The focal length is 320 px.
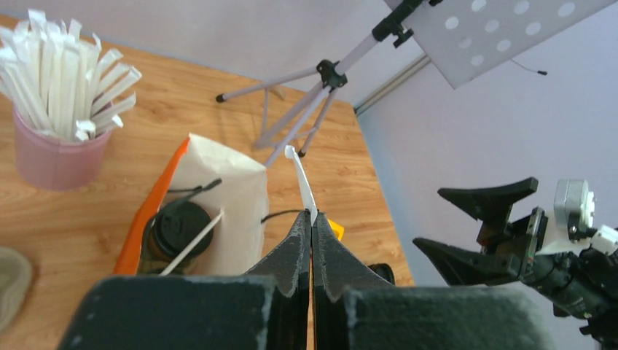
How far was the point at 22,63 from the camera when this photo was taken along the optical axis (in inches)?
12.61

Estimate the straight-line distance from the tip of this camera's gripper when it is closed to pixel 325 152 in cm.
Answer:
79.7

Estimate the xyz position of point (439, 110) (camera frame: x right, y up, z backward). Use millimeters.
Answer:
(381, 206, -958)

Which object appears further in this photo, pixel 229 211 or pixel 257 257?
pixel 229 211

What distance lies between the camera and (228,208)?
1.625 feet

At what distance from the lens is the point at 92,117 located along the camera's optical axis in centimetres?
43.4

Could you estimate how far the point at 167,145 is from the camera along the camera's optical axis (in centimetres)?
63.0

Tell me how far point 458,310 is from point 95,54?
469 millimetres

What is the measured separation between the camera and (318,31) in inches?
30.70

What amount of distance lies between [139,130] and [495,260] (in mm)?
625

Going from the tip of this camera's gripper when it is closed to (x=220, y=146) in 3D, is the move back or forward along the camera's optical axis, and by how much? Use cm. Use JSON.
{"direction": "forward", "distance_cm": 24.0}

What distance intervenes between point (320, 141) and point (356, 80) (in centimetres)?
25.1

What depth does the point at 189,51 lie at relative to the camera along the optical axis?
0.73m

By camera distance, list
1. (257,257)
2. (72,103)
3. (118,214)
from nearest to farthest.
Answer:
(257,257)
(72,103)
(118,214)

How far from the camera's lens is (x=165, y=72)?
69.7 cm

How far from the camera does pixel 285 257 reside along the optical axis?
8.8cm

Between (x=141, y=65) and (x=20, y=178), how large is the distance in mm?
323

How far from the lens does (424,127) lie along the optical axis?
99.5 centimetres

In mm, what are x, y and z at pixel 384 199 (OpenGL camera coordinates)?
(228, -70, -1035)

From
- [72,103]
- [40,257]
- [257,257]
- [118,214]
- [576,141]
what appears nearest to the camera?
[257,257]

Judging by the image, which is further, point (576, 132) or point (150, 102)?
point (576, 132)

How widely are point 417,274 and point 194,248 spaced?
0.76 metres

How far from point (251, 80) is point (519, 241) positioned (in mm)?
734

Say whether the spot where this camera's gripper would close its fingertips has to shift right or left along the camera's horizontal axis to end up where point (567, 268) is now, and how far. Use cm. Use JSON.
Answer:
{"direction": "right", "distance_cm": 27.8}

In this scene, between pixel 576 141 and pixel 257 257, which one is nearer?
pixel 257 257

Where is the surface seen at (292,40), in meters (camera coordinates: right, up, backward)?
(-0.055, 0.344, -0.784)

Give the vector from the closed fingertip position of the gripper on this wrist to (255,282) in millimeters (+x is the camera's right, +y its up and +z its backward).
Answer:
(-5, 6, 116)
